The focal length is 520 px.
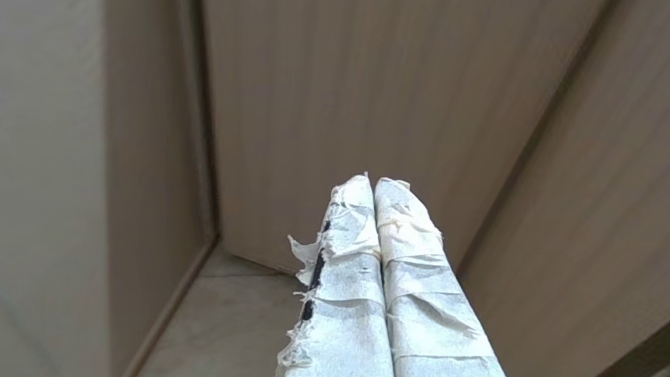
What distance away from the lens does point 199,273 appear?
1015 millimetres

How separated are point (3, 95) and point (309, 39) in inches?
13.00

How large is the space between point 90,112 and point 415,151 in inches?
15.42

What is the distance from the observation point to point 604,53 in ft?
1.637

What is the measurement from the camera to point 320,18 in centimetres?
60.1

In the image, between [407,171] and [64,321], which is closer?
[64,321]

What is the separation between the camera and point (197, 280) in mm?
1003

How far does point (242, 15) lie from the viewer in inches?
24.86

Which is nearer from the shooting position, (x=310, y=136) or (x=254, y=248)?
(x=310, y=136)

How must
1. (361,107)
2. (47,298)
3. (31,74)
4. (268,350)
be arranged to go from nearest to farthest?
(31,74)
(47,298)
(361,107)
(268,350)

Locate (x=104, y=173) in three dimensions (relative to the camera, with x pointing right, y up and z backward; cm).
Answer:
(-26.9, 1.7, -60.5)

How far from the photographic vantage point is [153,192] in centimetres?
74.6

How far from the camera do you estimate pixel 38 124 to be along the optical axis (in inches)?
18.60

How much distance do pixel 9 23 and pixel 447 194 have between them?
0.535 m

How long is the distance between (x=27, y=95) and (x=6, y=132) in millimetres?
38

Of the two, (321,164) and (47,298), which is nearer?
(47,298)

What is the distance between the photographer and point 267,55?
66.0 cm

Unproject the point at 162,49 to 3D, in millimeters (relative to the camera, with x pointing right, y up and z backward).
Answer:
(-213, 171, -650)

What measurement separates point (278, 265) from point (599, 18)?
675mm

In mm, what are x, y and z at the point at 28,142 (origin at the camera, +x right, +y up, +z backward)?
(-276, 42, -465)

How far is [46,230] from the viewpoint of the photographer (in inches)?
20.82

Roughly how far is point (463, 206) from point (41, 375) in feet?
1.914

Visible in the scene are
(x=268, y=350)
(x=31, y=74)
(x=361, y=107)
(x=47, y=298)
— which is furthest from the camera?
(x=268, y=350)
